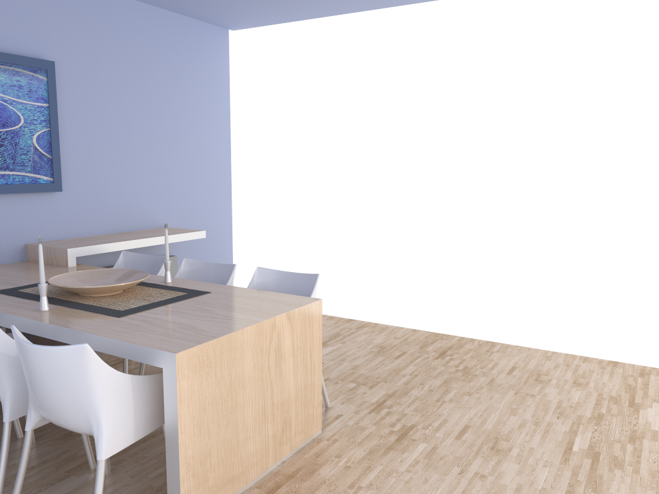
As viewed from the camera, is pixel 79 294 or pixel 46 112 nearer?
pixel 79 294

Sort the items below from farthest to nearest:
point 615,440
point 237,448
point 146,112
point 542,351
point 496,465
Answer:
point 146,112, point 542,351, point 615,440, point 496,465, point 237,448

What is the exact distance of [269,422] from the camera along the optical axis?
8.44 ft

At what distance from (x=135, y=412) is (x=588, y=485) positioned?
195 centimetres

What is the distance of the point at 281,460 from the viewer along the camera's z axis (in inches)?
106

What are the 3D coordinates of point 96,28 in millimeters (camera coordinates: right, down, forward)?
(-1755, -1649, 4306)

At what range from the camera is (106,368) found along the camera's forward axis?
1.98 m

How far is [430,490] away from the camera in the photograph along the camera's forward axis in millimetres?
2466

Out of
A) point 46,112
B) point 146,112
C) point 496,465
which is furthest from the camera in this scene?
point 146,112

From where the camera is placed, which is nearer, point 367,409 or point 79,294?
point 79,294

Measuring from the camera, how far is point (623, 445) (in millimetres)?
2876

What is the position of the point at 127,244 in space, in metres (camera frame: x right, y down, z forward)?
(-1.47, -0.02, 4.13)

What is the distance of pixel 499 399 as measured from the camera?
344 cm

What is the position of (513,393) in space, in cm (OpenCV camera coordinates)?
(114, 91, 353)

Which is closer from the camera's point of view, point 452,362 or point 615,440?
point 615,440

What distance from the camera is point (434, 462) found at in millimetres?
2702

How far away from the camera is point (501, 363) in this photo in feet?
13.4

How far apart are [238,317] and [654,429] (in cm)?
230

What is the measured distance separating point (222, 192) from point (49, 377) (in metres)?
3.81

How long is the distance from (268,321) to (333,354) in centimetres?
182

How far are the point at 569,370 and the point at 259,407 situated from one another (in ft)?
7.98

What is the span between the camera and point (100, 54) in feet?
14.3

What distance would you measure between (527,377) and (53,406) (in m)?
2.92
